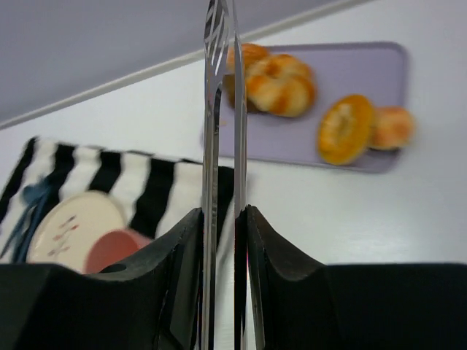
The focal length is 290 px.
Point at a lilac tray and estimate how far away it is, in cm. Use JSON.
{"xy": [370, 69], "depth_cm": 44.3}
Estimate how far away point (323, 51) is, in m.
0.485
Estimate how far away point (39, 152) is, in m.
0.594
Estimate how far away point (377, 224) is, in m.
0.370
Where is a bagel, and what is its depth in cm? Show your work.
Location: (346, 125)
Opposite edges: (339, 165), (351, 94)
Size in pixels = √((351 − 339)² + (165 − 94)²) = 72 px
Physical size ≈ 9.3 cm
Distance from the camera = focal length × physical size ÷ size in pixels = 290 × 9.3 ÷ 72 = 37.5 cm
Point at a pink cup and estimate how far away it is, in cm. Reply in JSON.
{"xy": [117, 244], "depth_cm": 35.2}
